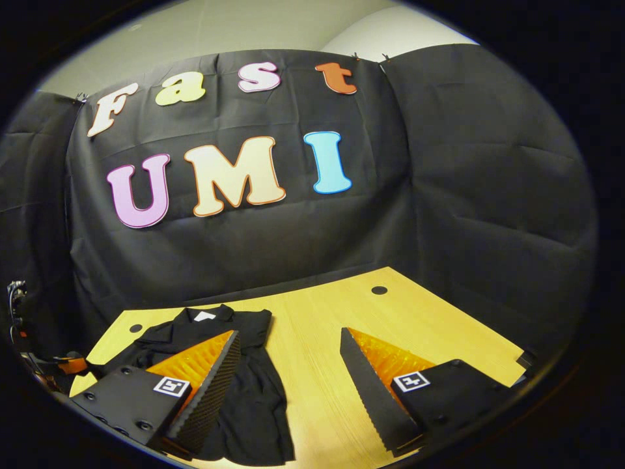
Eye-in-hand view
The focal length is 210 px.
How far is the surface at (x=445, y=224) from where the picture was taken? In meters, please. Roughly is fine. 0.82m
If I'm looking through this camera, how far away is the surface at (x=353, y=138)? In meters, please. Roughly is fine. 0.83m
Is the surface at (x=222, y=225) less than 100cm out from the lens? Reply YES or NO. YES
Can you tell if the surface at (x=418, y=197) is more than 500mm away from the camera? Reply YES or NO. YES
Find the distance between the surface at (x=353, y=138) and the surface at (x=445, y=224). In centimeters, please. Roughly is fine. 57cm
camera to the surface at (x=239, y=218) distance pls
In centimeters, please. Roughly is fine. 76cm
